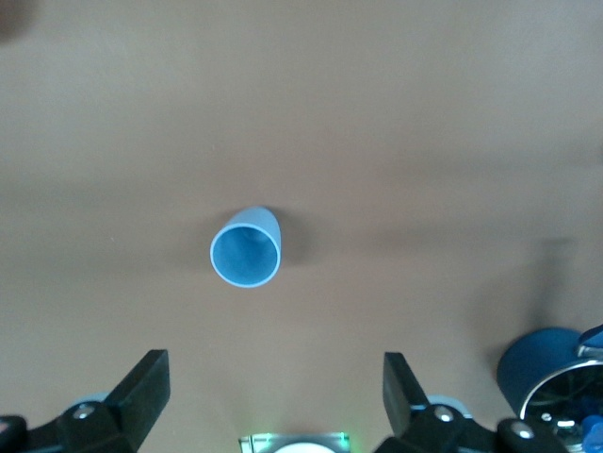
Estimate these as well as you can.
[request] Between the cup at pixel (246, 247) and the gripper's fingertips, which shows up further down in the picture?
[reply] the gripper's fingertips
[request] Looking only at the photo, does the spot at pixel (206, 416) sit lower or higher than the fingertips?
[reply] lower
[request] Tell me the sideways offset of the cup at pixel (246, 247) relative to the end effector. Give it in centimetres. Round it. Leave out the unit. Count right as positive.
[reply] -6
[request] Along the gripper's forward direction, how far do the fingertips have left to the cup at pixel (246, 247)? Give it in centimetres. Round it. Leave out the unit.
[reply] 34
